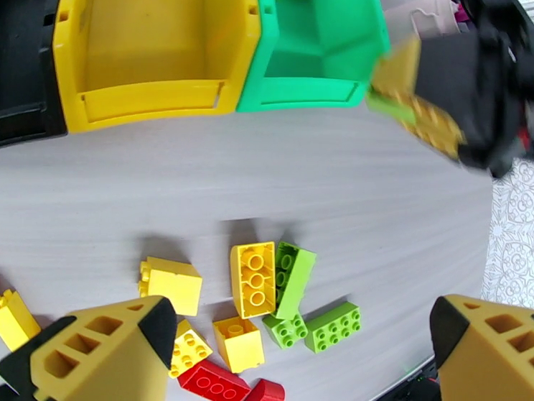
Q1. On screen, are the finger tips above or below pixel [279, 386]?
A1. The finger tips appear above pixel [279, 386] in the 2D image.

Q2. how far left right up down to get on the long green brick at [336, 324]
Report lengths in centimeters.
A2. Move 4.4 cm right and 18.5 cm down to align with the long green brick at [336, 324].

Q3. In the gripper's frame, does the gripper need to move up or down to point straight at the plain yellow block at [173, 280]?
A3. To aim directly at the plain yellow block at [173, 280], the end effector must shift, in its own frame, down.

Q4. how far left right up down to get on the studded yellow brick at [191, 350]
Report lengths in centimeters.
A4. Move 8.5 cm left and 13.3 cm down to align with the studded yellow brick at [191, 350].

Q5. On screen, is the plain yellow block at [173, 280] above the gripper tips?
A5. Yes.

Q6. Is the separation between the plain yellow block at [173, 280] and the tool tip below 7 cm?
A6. No

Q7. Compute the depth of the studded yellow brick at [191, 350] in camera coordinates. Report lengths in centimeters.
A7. The camera is 20.3 cm from the studded yellow brick at [191, 350].

